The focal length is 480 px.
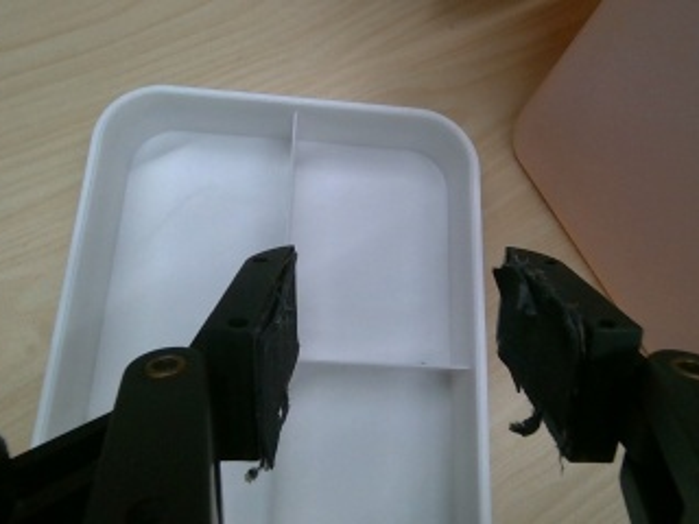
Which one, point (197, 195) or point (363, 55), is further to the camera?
point (363, 55)

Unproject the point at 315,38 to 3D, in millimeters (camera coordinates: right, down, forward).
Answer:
(-17, -115, 242)

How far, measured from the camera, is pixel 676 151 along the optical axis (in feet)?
0.489

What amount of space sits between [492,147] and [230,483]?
0.193m

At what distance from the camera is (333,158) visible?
0.226 meters

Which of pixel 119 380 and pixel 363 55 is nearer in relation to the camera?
pixel 119 380

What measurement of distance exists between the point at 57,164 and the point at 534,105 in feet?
0.700

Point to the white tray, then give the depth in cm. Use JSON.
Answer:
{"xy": [116, 140], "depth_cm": 20.3}

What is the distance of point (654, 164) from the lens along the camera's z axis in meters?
0.159

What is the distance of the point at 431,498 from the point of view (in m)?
0.191

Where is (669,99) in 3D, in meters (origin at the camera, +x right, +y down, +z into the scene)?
(0.099, -0.050, 0.143)

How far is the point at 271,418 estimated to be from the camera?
0.081 metres

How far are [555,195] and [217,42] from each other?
0.180 m

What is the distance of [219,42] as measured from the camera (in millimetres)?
237

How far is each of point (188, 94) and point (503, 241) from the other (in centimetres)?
15.4

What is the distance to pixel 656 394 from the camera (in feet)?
0.210

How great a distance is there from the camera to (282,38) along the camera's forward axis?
0.790 ft

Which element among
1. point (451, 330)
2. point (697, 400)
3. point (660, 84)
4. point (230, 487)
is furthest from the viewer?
point (451, 330)
